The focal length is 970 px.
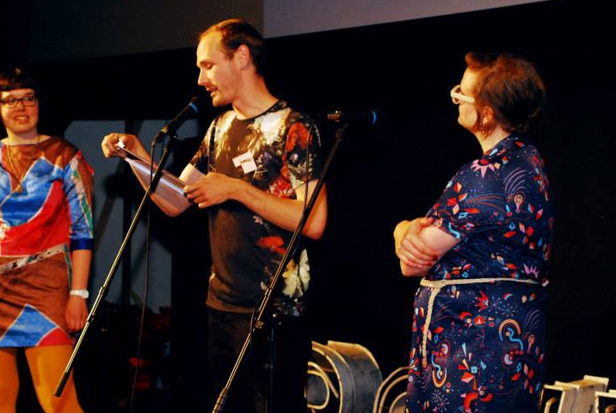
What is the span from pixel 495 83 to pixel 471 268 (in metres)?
0.46

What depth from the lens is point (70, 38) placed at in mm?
4594

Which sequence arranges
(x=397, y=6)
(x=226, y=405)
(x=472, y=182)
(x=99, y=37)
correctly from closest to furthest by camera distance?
(x=472, y=182) → (x=226, y=405) → (x=397, y=6) → (x=99, y=37)

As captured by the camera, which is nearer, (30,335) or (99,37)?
(30,335)

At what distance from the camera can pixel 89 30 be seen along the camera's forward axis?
14.8 ft

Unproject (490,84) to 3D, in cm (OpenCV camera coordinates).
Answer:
(45, -30, 239)

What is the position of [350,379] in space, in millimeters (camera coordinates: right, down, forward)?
(166, 672, 3783)

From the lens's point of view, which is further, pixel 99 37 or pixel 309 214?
pixel 99 37

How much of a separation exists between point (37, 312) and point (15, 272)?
0.51 feet

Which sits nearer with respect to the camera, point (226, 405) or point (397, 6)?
point (226, 405)

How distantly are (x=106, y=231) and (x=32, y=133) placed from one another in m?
1.88

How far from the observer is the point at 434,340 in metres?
2.40

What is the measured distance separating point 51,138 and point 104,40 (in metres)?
1.23

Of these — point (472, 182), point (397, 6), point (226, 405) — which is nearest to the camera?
point (472, 182)

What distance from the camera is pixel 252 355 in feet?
8.83

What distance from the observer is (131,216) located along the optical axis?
5.19 meters

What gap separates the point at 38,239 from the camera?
3240mm

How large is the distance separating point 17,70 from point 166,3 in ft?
3.55

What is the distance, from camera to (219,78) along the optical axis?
281 centimetres

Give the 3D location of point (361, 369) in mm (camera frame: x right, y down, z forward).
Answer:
(212, 644, 3836)

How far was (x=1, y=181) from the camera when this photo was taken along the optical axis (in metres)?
3.24

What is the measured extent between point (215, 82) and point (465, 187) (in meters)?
0.85

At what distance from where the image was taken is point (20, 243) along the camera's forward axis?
3217 millimetres
